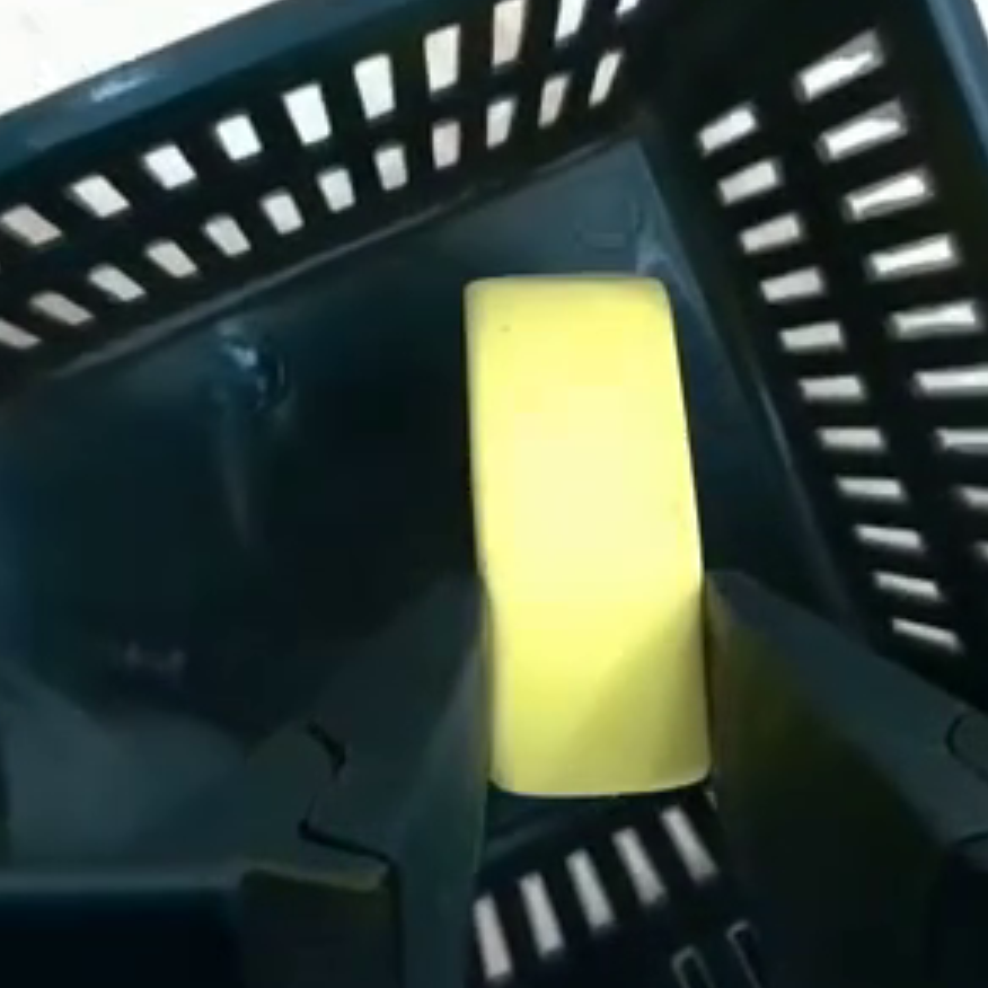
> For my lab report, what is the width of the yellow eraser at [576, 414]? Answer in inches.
The yellow eraser at [576, 414]: about 0.8in.
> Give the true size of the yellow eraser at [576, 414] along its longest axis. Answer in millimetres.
My estimate is 52mm.
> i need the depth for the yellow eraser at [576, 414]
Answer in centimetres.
It's 11.1cm away.
